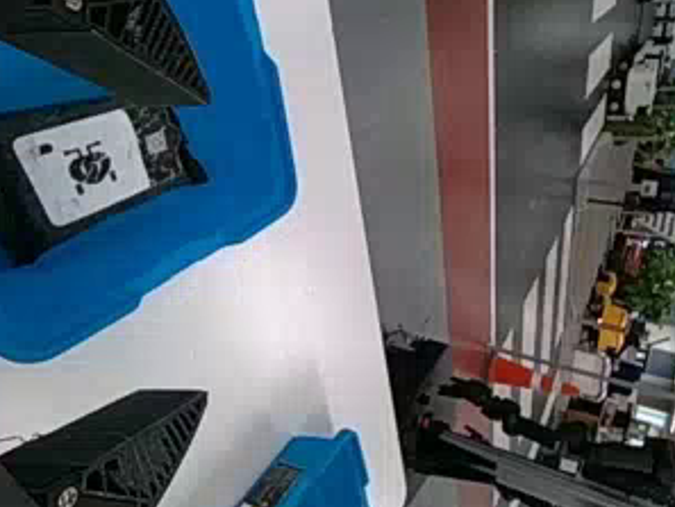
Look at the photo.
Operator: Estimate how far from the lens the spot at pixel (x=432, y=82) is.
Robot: 2.48 metres
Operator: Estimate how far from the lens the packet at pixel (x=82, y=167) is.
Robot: 0.32 metres
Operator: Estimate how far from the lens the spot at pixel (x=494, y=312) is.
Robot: 4.04 metres
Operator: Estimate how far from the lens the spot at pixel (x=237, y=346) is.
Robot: 0.51 metres
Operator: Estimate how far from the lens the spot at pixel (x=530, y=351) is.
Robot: 5.53 metres
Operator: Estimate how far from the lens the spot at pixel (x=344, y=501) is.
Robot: 0.65 metres
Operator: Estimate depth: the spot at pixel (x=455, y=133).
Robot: 2.80 metres
